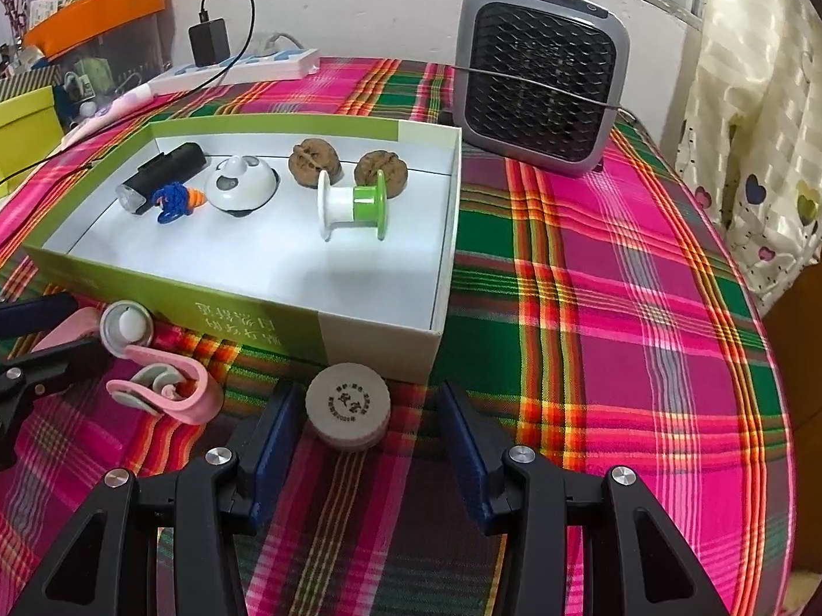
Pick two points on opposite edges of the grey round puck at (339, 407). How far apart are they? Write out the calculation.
Real span: about 2.6 cm
Endpoints: (304, 407), (391, 407)
Span in the image = 391 - 304 = 87 px
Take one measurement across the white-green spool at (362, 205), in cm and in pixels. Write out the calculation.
Real span: about 3.1 cm
Endpoints: (317, 206), (387, 205)
Span in the image = sqrt((387 - 317)^2 + (206 - 205)^2) = 70 px
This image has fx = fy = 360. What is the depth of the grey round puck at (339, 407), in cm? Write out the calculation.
Depth = focal length * real span / span in the image = 360 * 2.6 / 87 = 10.8 cm
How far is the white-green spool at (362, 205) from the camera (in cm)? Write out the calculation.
Depth = focal length * real span / span in the image = 360 * 3.1 / 70 = 15.9 cm
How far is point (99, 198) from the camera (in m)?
0.195
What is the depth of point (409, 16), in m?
0.411
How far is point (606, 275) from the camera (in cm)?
16.2
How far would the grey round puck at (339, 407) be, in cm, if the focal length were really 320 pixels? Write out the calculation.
Depth = focal length * real span / span in the image = 320 * 2.6 / 87 = 9.6 cm
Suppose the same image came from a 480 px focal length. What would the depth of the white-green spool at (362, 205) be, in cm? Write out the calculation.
Depth = focal length * real span / span in the image = 480 * 3.1 / 70 = 21.3 cm
